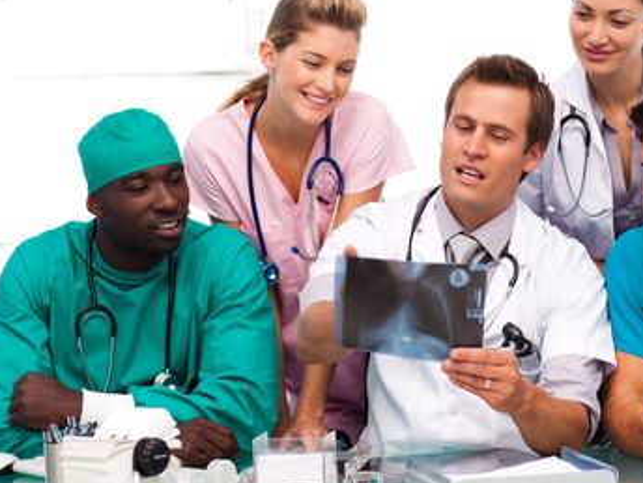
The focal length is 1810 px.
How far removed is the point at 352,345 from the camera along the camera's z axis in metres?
3.17

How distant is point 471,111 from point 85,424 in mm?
1029

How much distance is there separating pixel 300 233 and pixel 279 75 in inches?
13.7

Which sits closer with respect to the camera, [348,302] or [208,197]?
[348,302]

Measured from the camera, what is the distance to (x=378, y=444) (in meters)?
3.55

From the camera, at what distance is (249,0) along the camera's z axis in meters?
5.36

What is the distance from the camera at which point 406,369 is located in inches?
140

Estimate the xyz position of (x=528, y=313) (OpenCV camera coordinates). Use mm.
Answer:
(404, 141, 3530)

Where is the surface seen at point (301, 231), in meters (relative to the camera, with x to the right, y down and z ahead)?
(-0.04, -0.02, 3.98)

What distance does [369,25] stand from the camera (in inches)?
210

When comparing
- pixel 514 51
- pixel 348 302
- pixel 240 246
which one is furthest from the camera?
pixel 514 51

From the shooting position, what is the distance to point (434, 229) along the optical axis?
364 centimetres

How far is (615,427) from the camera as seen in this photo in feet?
10.9

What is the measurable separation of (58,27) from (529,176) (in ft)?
6.51

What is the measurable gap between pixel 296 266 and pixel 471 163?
59 centimetres

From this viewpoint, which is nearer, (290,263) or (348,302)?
(348,302)

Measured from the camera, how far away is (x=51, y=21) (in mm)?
5421

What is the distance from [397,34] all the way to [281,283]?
155 centimetres

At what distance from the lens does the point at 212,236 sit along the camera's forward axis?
3740 millimetres

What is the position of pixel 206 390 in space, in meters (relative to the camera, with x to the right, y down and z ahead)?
(-0.22, 0.29, 3.53)

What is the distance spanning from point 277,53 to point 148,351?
2.42 ft

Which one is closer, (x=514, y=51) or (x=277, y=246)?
(x=277, y=246)

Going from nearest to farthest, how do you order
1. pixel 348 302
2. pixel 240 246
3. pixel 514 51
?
pixel 348 302 < pixel 240 246 < pixel 514 51
